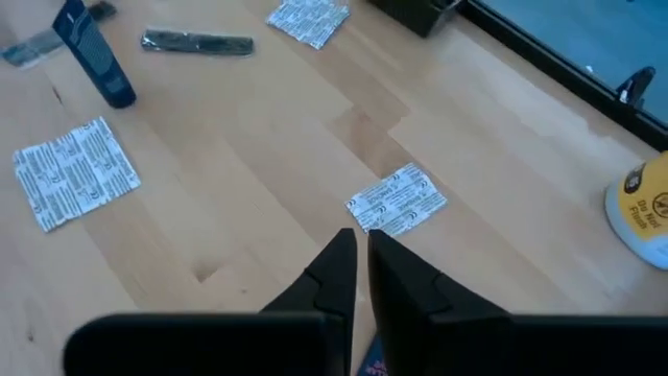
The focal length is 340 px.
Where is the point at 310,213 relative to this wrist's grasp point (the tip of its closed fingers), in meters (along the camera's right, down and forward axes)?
(-0.031, 0.007, 0.207)

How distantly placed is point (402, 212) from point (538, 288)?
0.138m

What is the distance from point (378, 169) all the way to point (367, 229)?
0.067 m

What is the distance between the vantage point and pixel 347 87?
1.294 feet

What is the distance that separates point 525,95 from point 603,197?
0.484ft

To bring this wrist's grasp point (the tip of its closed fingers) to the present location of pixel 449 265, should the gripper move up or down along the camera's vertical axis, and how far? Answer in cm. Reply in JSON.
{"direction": "down", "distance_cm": 5.3}

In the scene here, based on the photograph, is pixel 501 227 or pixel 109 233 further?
pixel 501 227

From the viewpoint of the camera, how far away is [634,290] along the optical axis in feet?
1.024

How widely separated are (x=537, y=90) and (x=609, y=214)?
0.173 m

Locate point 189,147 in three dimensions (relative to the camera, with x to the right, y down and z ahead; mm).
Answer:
(-141, -38, 335)

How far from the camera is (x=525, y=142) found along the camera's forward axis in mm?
383

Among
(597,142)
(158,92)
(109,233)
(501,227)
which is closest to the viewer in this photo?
(109,233)

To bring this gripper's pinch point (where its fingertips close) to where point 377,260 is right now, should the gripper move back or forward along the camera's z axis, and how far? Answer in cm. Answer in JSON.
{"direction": "back", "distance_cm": 1.9}

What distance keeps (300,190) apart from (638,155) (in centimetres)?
39.4

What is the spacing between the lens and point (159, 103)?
1.166ft

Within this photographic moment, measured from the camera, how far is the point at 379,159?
13.87 inches

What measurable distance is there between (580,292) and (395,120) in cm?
24.2

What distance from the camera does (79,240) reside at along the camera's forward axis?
282 millimetres

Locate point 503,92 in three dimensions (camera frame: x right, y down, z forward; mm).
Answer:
(212, -116, 418)

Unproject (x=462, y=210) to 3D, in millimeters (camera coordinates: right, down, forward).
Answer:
(129, 24, 334)

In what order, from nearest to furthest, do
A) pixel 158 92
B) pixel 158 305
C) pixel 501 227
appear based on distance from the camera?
pixel 158 305 < pixel 501 227 < pixel 158 92

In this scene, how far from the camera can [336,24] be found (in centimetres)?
44.0

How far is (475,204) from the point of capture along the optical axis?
339mm

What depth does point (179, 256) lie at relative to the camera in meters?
0.285

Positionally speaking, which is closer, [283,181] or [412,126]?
[283,181]

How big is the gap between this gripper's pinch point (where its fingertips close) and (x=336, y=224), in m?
0.206
